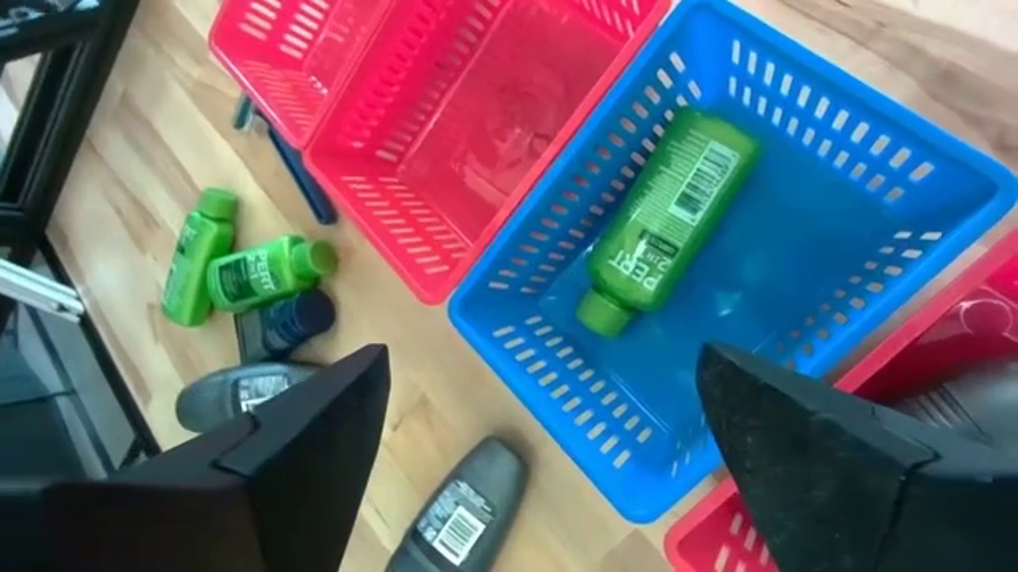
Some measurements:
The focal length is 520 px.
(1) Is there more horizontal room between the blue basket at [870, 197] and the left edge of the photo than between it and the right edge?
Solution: yes
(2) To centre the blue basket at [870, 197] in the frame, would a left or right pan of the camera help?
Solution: right
